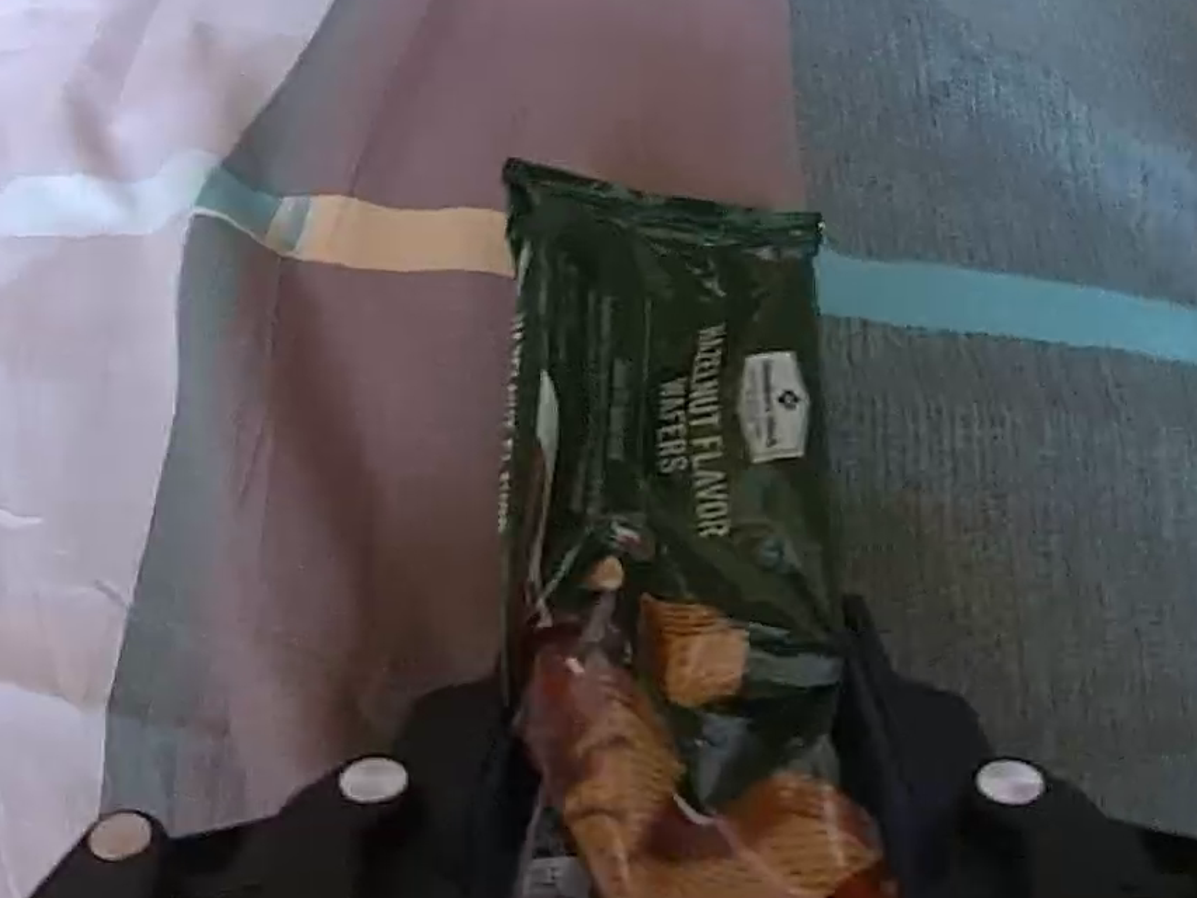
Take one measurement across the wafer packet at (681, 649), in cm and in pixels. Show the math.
Real size ≈ 3.9 cm
Opposite edges: (508, 652), (839, 648)
Apparent size = √((839 − 508)² + (652 − 648)²) = 331 px
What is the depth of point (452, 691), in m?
0.094
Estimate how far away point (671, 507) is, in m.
0.108
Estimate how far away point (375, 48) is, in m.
0.178
